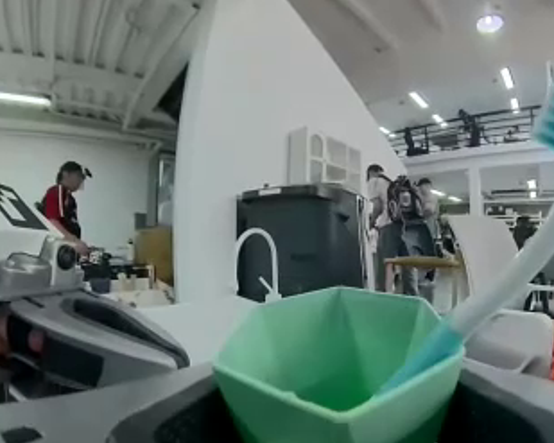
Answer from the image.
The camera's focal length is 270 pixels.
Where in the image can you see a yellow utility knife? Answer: no yellow utility knife in view
